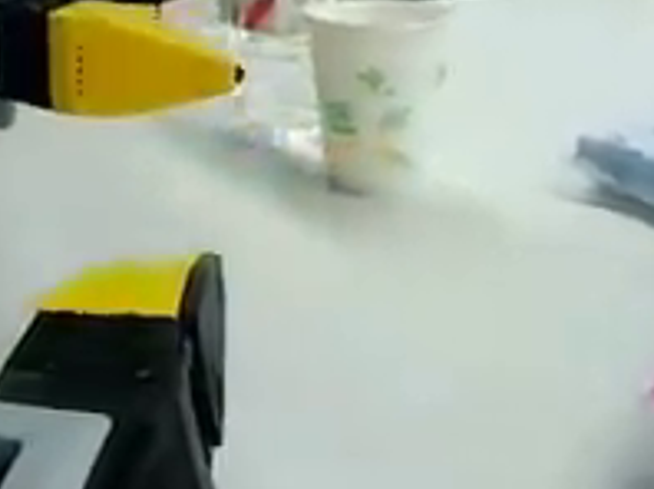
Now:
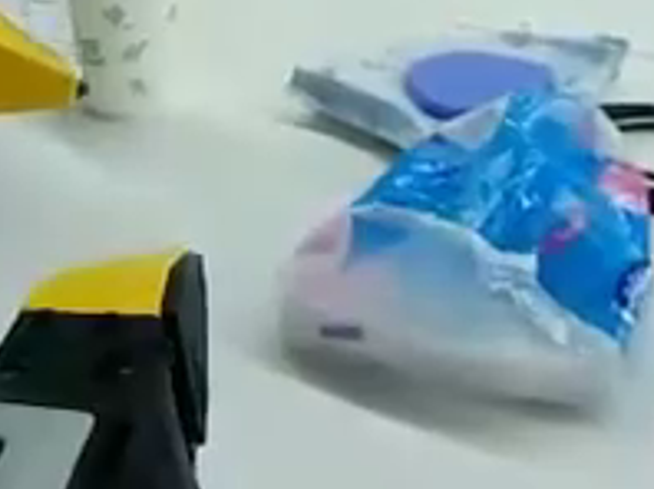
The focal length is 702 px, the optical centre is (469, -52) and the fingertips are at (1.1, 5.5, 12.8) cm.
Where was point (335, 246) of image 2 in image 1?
out of view
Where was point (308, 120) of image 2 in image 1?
[596, 196]
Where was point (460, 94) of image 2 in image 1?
out of view
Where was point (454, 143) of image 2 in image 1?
out of view
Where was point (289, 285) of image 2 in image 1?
[641, 429]
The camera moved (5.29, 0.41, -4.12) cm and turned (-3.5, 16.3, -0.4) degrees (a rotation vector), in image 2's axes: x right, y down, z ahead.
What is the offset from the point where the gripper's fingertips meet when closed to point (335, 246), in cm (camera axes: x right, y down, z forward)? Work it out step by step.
In image 1: out of view, so can't triangulate
Depth ≈ 17.0 cm
Right of the camera ≈ -3.5 cm
Down from the camera ≈ 7.8 cm
Offset = (right, down, depth) - fingertips = (-3.5, 7.8, 17.0) - (1.1, 5.5, 12.8) = (-4.6, 2.3, 4.2) cm
Between the fingers? no
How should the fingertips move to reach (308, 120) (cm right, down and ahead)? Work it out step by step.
In image 1: (596, 196)
Lens distortion: too large to triangulate
Depth ≈ 36.8 cm
Right of the camera ≈ -8.8 cm
Down from the camera ≈ 9.4 cm
Offset = (right, down, depth) - fingertips = (-8.8, 9.4, 36.8) - (1.1, 5.5, 12.8) = (-9.9, 3.9, 24.0) cm
Between the fingers? no
